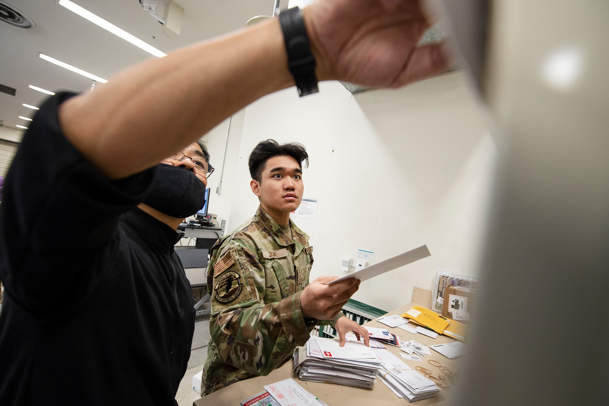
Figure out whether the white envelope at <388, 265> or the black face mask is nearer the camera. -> The white envelope.
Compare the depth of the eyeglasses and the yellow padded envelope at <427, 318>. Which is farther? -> The yellow padded envelope.
